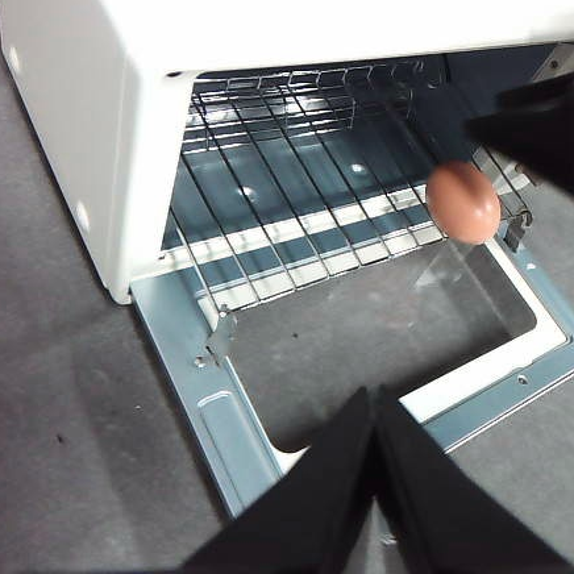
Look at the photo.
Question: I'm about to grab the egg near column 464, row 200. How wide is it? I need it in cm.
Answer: 5 centimeters

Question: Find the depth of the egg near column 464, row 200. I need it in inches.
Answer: 15 inches

